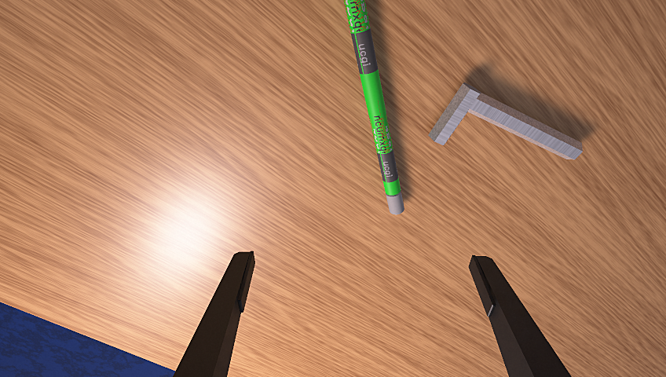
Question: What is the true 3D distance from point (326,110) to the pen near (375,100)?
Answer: 24 mm

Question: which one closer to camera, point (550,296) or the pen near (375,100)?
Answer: The pen near (375,100)

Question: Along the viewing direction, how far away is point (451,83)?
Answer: 165 mm

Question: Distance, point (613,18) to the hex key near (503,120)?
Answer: 56 mm

